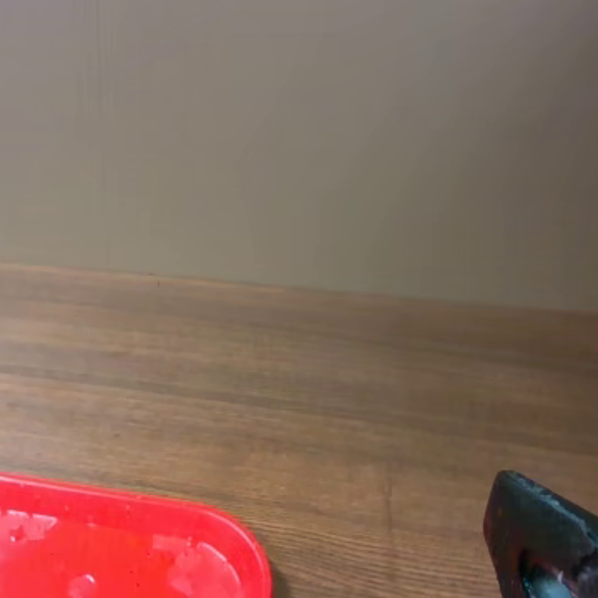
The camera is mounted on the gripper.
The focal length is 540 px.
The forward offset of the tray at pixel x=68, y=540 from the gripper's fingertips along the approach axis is 6 inches.
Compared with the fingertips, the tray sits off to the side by 4 inches to the left.
